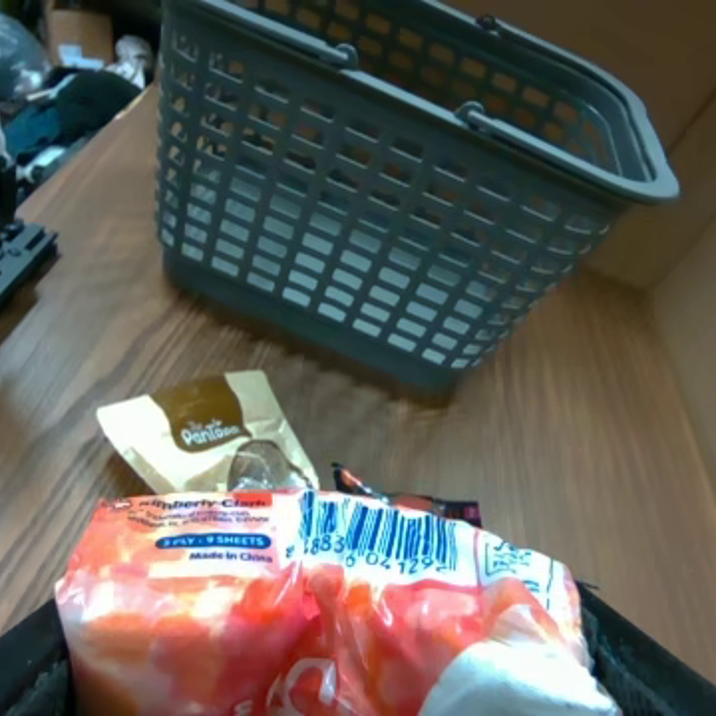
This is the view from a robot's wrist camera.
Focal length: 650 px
I want to know the distance between the gripper fingertips and the pack @ (297, 607). In centimeters, please. Round it.
Answer:
Roughly 2 cm
